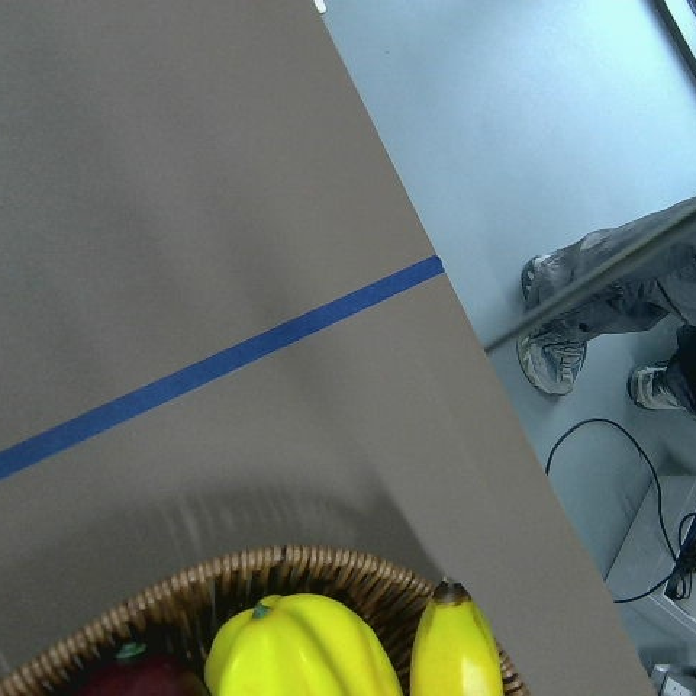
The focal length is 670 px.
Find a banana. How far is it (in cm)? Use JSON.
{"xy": [454, 651], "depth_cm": 23.4}
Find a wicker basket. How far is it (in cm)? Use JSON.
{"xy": [177, 615], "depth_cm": 24.0}
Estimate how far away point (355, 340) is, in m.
0.32
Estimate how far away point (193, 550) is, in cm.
28.1
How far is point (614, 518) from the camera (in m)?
1.34
